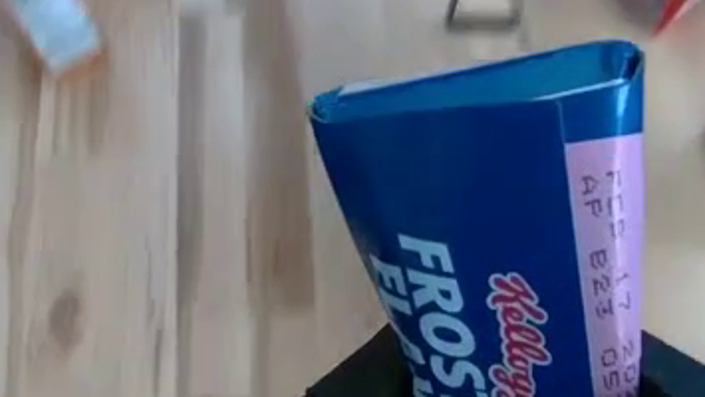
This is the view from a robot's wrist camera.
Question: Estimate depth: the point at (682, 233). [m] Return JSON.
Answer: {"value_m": 0.308}

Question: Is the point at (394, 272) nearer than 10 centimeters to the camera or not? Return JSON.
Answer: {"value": true}

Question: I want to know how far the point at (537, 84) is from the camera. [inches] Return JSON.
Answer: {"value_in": 2.8}

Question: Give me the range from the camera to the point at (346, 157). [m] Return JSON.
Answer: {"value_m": 0.077}

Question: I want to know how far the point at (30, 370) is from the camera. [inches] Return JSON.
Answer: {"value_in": 16.2}

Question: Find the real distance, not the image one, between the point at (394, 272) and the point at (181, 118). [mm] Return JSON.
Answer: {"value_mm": 424}

